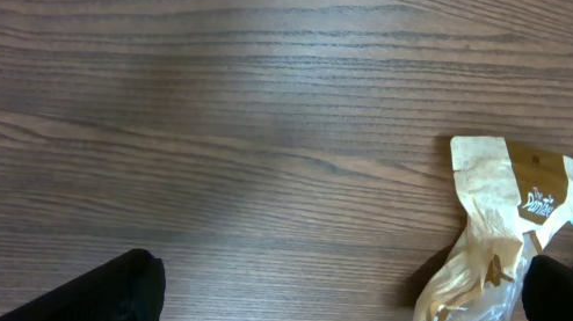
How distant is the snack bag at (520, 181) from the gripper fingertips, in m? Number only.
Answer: 0.229
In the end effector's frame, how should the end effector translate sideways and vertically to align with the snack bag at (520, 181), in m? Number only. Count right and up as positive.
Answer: [0.135, -0.079]
